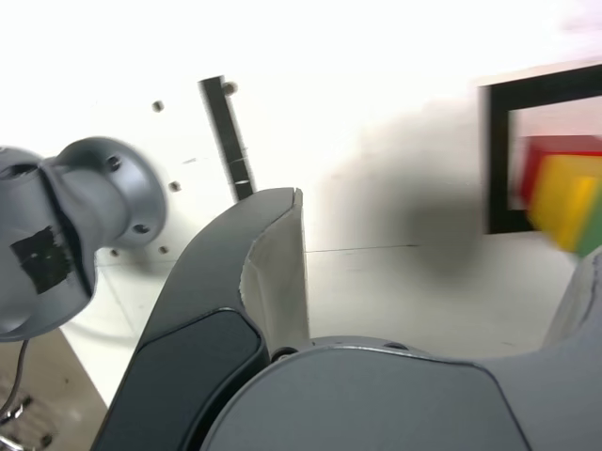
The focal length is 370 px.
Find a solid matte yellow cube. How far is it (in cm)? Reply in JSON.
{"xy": [565, 193], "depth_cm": 18.0}
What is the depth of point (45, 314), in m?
0.243
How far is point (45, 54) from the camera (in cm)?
28.8
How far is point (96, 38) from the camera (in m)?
0.273
